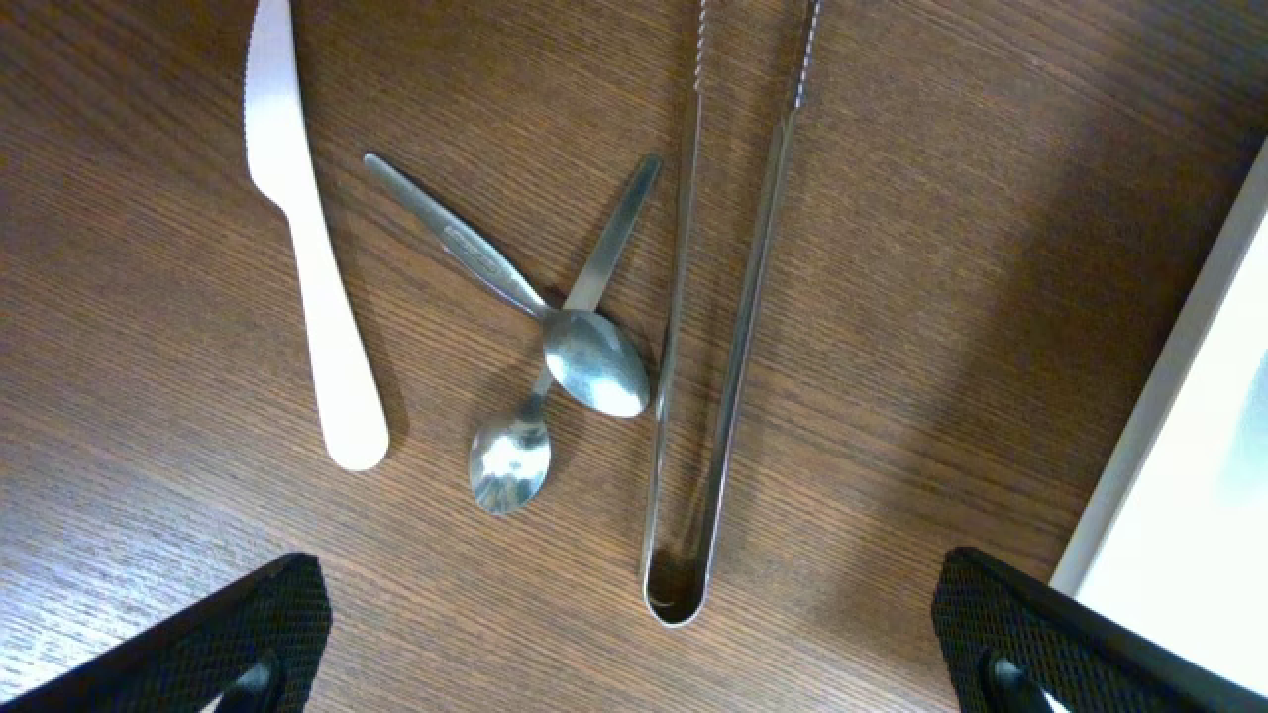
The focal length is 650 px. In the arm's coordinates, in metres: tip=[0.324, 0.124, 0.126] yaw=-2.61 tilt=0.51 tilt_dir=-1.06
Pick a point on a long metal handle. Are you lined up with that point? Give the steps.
Long metal handle: at (486, 264)
Where the gripper would land: (627, 472)
Offset right in the picture ≈ -0.051 m
Offset up in the picture ≈ 0.074 m
Picture right, in the arm's axes = (cos(yaw), sin(yaw)) = (cos(-2.61), sin(-2.61)) = (-0.862, -0.507)
Picture up, in the arm's axes = (-sin(yaw), cos(yaw)) = (0.507, -0.862)
Move = offset right × picture right + offset up × picture up = -0.051 × (-0.862, -0.507) + 0.074 × (0.507, -0.862) = (0.081, -0.038) m
New position = tip + move = (0.324, 0.124) + (0.081, -0.038) = (0.405, 0.086) m
Length of the move = √(0.081² + (-0.038)²) = 0.089 m
Lined up (within 0.02 m)? 0.089 ≥ 0.02, so no
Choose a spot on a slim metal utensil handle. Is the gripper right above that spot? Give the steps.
Slim metal utensil handle: at (676, 612)
Where the gripper would land: (627, 472)
Offset right in the picture ≈ 0.018 m
Offset up in the picture ≈ -0.050 m
Picture right, in the arm's axes = (cos(yaw), sin(yaw)) = (cos(-2.61), sin(-2.61)) = (-0.862, -0.507)
Picture up, in the arm's axes = (-sin(yaw), cos(yaw)) = (0.507, -0.862)
Move = offset right × picture right + offset up × picture up = 0.018 × (-0.862, -0.507) + (-0.050) × (0.507, -0.862) = (-0.041, 0.034) m
New position = tip + move = (0.324, 0.124) + (-0.041, 0.034) = (0.283, 0.158) m
Length of the move = √((-0.041)² + 0.034²) = 0.053 m
Lined up (within 0.02 m)? 0.053 ≥ 0.02, so no
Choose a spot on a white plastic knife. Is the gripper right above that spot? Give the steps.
White plastic knife: at (280, 161)
Where the gripper would land: (627, 472)
Offset right in the picture ≈ -0.124 m
Offset up in the picture ≈ 0.109 m
Picture right, in the arm's axes = (cos(yaw), sin(yaw)) = (cos(-2.61), sin(-2.61)) = (-0.862, -0.507)
Picture up, in the arm's axes = (-sin(yaw), cos(yaw)) = (0.507, -0.862)
Move = offset right × picture right + offset up × picture up = -0.124 × (-0.862, -0.507) + 0.109 × (0.507, -0.862) = (0.162, -0.031) m
New position = tip + move = (0.324, 0.124) + (0.162, -0.031) = (0.486, 0.093) m
Length of the move = √(0.162² + (-0.031)²) = 0.165 m
Lined up (within 0.02 m)? 0.165 ≥ 0.02, so no
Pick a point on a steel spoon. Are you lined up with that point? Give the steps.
Steel spoon: at (591, 355)
Where the gripper would land: (627, 472)
Offset right in the picture ≈ -0.013 m
Offset up in the picture ≈ 0.041 m
Picture right, in the arm's axes = (cos(yaw), sin(yaw)) = (cos(-2.61), sin(-2.61)) = (-0.862, -0.507)
Picture up, in the arm's axes = (-sin(yaw), cos(yaw)) = (0.507, -0.862)
Move = offset right × picture right + offset up × picture up = -0.013 × (-0.862, -0.507) + 0.041 × (0.507, -0.862) = (0.032, -0.029) m
New position = tip + move = (0.324, 0.124) + (0.032, -0.029) = (0.356, 0.095) m
Length of the move = √(0.032² + (-0.029)²) = 0.043 m
Lined up (within 0.02 m)? 0.043 ≥ 0.02, so no
